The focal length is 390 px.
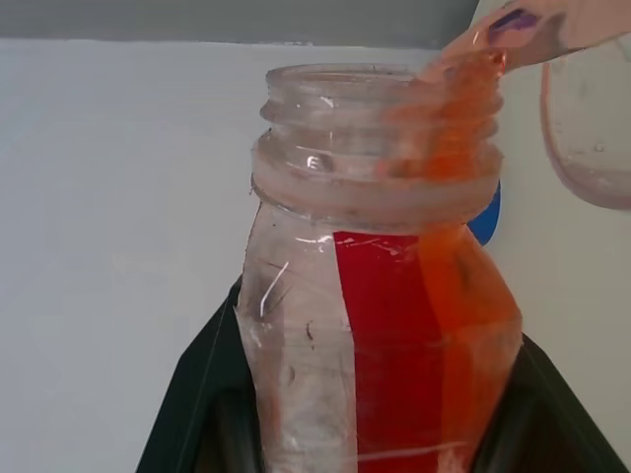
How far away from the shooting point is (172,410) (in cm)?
6.1

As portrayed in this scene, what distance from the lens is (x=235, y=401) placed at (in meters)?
0.06

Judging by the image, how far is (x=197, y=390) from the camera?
62 millimetres

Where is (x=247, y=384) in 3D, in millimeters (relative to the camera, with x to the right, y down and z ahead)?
(-11, 24, 64)

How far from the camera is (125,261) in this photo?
562mm

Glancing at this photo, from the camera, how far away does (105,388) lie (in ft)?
1.62

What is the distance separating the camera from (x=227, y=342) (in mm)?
70

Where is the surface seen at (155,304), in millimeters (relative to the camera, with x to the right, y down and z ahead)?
(-225, 92, 537)

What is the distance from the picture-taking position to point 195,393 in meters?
0.06

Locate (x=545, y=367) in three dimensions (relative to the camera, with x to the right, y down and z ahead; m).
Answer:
(0.042, 0.024, 0.072)

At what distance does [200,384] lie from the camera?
0.207ft

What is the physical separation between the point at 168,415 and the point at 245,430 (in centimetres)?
1.3

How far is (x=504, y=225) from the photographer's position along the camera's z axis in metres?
0.43
